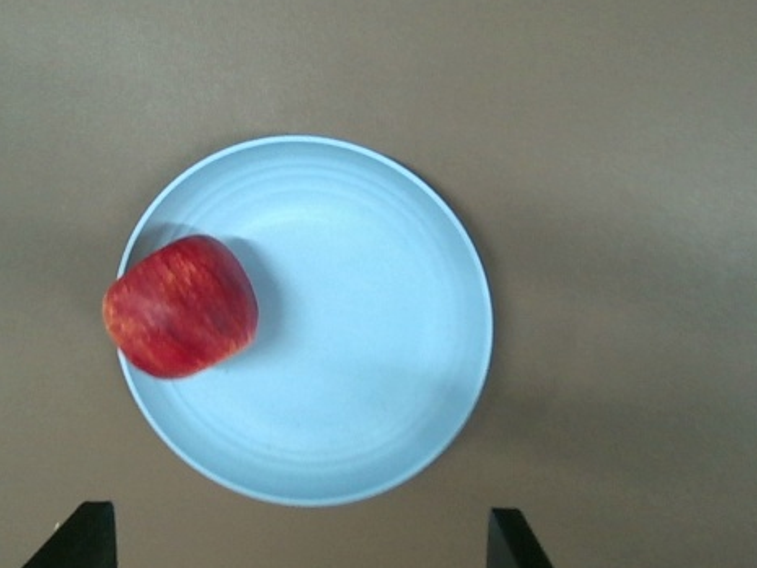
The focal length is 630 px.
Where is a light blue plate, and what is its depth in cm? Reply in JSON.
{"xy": [357, 383], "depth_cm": 35.4}
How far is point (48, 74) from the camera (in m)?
0.337
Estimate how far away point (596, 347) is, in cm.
34.5
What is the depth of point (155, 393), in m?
0.355
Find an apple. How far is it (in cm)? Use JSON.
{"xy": [179, 313], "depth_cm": 28.8}
